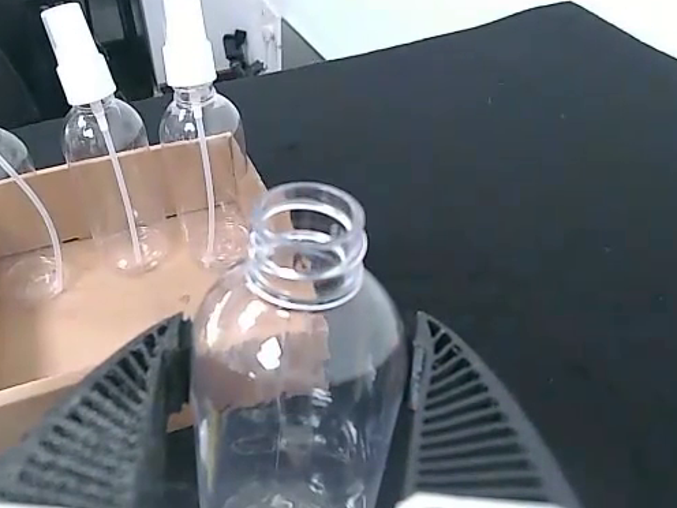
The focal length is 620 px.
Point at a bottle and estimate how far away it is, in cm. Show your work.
Pixel: (199, 115)
Opposite edges: (160, 133), (240, 121)
Apparent size = √((240 − 160)² + (133 − 121)²) = 81 px
Physical size ≈ 4.0 cm
Distance = focal length × physical size / apparent size = 620 × 4.0 / 81 = 30.6 cm
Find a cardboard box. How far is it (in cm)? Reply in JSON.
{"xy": [11, 357], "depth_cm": 29.7}
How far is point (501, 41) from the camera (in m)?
0.465
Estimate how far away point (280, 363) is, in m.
0.112
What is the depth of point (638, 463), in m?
0.240
